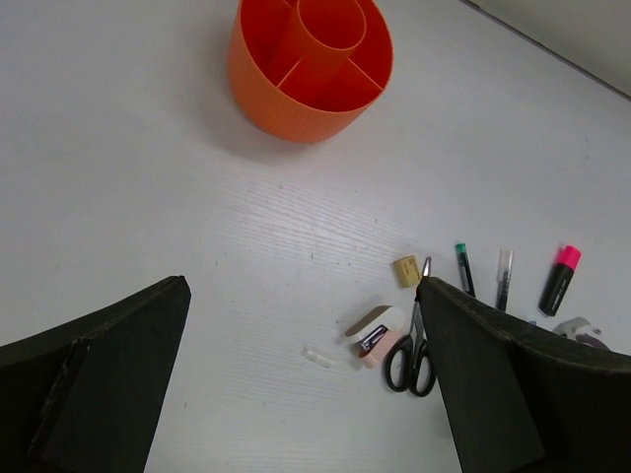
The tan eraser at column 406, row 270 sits 12 inches from the gripper's fingertips.
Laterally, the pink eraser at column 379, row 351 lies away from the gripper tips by 3 inches to the right.
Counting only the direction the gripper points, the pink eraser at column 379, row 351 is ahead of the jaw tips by 3 inches.
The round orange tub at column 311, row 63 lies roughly 10 inches from the fingertips.
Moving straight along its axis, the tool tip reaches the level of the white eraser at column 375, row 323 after 4 inches.
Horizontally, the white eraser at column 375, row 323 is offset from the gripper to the right.
